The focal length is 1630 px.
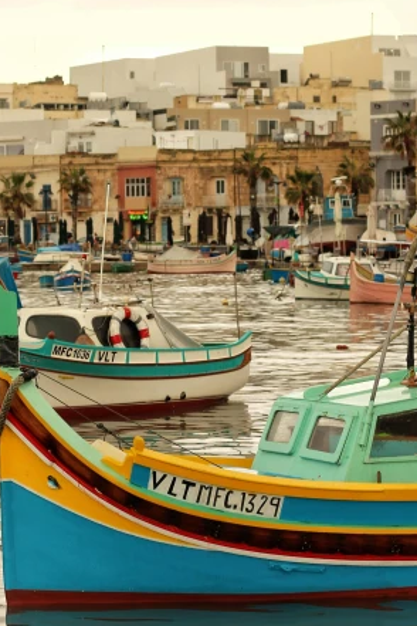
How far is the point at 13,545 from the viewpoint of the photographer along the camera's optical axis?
627 inches

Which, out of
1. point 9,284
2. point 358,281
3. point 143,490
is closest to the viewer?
point 143,490

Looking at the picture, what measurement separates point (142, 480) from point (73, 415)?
51.1ft

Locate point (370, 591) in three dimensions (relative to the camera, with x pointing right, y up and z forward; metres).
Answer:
(1.63, -2.80, 16.49)

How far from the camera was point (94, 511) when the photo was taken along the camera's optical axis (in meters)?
15.7

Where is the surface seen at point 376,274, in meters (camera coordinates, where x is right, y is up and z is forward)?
(7.20, 1.64, 69.74)

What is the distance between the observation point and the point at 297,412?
1757cm

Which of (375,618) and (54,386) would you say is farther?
(54,386)

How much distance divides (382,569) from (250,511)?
1.56m

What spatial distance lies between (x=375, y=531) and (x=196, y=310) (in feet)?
171

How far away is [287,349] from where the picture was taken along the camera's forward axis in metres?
48.1

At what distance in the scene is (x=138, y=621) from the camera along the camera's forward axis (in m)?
15.9

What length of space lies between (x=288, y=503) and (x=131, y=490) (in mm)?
1547

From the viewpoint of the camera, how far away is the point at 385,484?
52.8 feet

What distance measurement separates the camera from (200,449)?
88.9 feet

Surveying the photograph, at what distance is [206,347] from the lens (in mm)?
32663

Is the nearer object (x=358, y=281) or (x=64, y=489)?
(x=64, y=489)

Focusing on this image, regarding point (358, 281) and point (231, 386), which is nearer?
point (231, 386)

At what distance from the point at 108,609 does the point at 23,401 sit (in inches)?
91.2

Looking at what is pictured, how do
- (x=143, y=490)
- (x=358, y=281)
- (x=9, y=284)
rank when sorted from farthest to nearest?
(x=358, y=281) → (x=9, y=284) → (x=143, y=490)

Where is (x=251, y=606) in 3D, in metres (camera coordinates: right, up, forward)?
(0.43, -2.92, 16.31)

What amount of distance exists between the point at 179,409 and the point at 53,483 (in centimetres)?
1683

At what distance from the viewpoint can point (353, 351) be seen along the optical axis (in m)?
46.9
